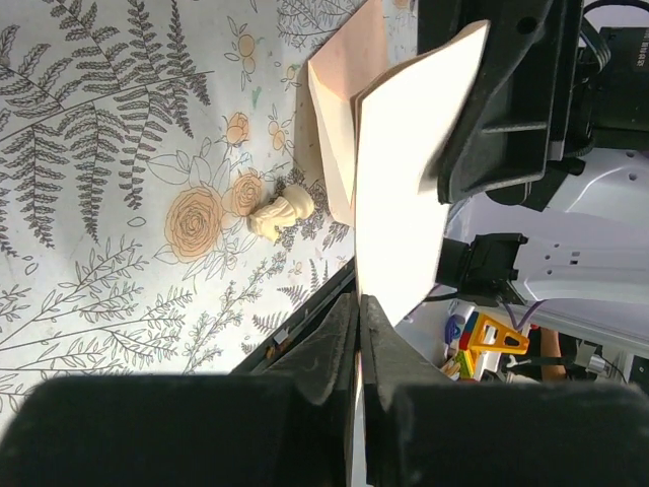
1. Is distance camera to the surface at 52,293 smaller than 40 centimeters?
Yes.
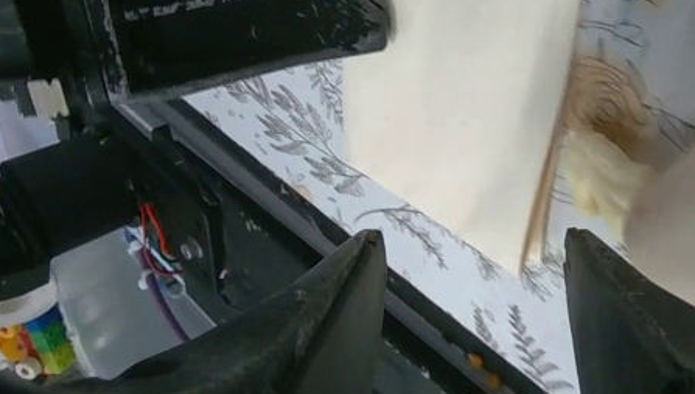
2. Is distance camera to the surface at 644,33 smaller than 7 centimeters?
No.
